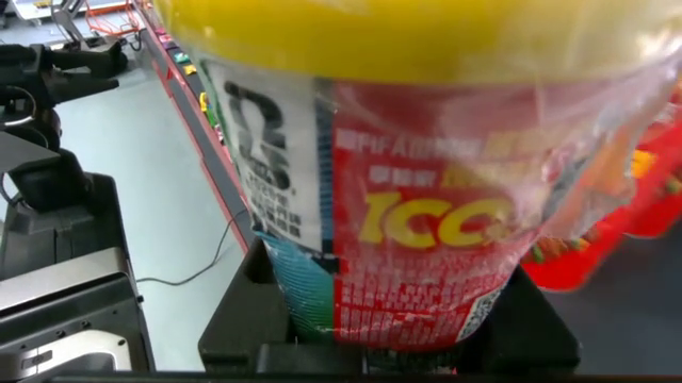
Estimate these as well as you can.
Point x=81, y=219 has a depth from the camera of 20.0 inches.
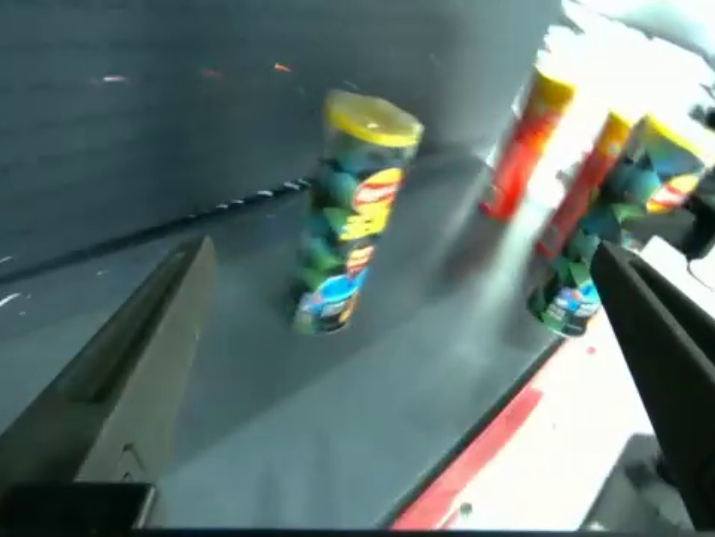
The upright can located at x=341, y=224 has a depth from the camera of 14.7 inches.
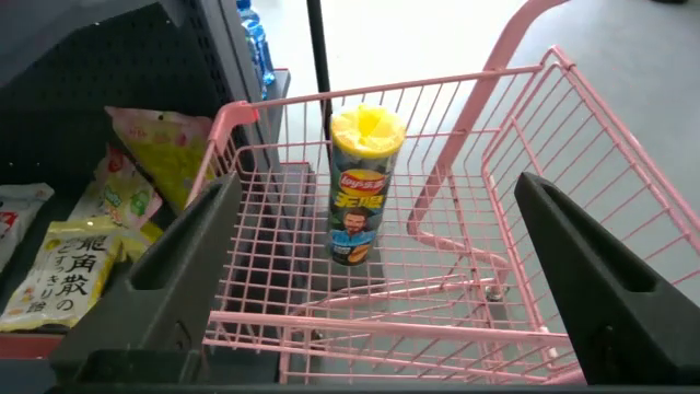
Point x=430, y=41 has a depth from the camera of 89.4 inches.
